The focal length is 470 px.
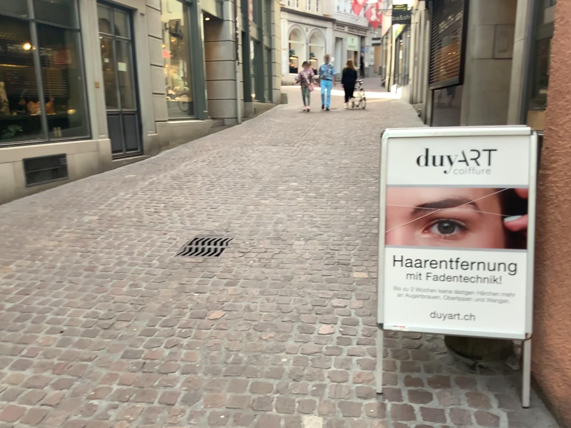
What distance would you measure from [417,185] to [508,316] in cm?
67

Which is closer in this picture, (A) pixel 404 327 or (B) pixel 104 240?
(A) pixel 404 327

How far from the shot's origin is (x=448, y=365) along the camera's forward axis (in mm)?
2268

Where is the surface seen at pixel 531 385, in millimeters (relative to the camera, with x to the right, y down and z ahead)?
(1069, 733, 2021)

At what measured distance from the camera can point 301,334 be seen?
2619 millimetres

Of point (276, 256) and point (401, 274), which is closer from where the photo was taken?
point (401, 274)

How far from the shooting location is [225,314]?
2.88 m

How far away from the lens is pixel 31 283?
3.37 m

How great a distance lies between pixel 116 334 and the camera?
107 inches

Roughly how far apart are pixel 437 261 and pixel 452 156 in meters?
0.46

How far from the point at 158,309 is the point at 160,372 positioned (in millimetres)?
666

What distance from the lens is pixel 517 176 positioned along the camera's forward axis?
78.4 inches

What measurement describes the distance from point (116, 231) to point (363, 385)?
3.08 m

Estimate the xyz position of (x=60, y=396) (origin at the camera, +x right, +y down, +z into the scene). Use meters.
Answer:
(-1.03, 0.86, 2.21)

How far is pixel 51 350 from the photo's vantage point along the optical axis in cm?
257

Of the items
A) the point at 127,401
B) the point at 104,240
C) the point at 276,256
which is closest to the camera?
the point at 127,401

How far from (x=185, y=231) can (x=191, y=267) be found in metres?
0.89

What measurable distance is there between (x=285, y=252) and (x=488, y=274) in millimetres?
2013

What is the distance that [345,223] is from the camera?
14.7 feet

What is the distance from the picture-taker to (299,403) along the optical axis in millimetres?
2066

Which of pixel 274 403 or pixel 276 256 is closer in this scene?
pixel 274 403

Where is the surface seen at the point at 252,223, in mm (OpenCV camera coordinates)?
(-279, 85, 4609)

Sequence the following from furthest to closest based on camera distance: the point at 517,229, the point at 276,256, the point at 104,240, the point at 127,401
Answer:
the point at 104,240
the point at 276,256
the point at 127,401
the point at 517,229
